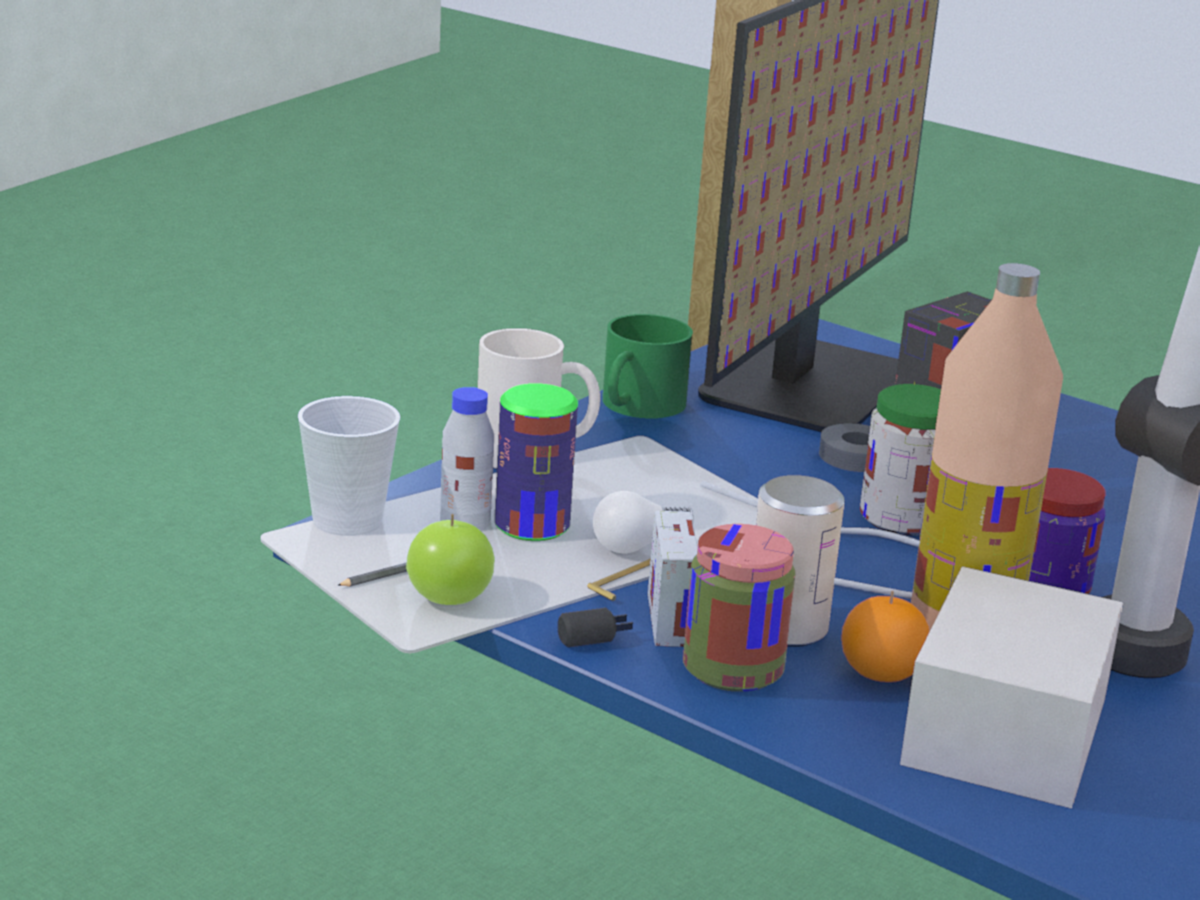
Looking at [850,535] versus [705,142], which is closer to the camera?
[850,535]

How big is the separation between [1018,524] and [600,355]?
2.87 m

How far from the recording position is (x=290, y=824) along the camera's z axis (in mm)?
2687

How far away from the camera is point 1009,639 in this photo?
141.9 centimetres

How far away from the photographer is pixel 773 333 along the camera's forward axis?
192.8 centimetres

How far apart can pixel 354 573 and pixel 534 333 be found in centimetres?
33.7

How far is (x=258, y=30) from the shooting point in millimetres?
5955

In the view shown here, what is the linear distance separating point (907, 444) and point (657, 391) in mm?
319

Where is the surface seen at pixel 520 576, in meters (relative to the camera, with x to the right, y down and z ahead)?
(-0.065, 0.104, 1.638)

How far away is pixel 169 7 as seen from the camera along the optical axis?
5567 mm

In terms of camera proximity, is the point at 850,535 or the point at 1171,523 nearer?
the point at 1171,523

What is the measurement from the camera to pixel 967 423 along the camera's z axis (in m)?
1.48

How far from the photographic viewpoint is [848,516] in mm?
1789

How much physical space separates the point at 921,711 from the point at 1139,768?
17.4cm

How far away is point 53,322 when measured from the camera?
14.187ft

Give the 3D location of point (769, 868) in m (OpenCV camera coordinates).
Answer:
(0.227, 0.561, 2.665)

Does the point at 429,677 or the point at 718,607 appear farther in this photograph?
the point at 429,677
